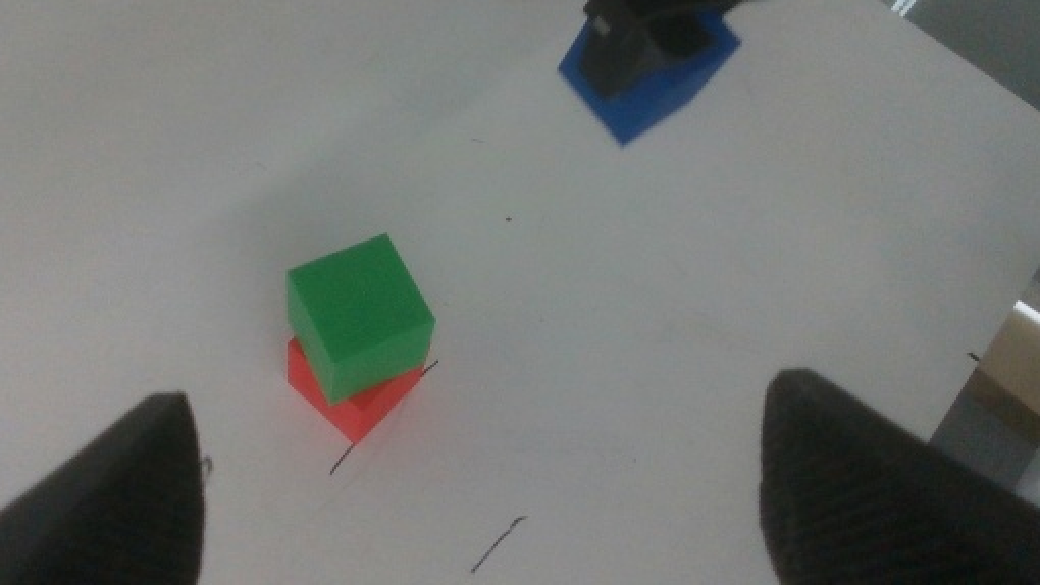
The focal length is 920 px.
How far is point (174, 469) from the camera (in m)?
0.110
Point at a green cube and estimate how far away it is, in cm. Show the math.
Position in the image: (359, 310)
Endpoints: (300, 343), (416, 289)
Apparent size = sqrt((416 - 300)^2 + (343 - 289)^2) = 128 px
Real size: about 6.1 cm
Depth = focal length * real size / apparent size = 920 * 6.1 / 128 = 43.8 cm
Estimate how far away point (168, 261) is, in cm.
53.8
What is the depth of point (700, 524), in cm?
48.4
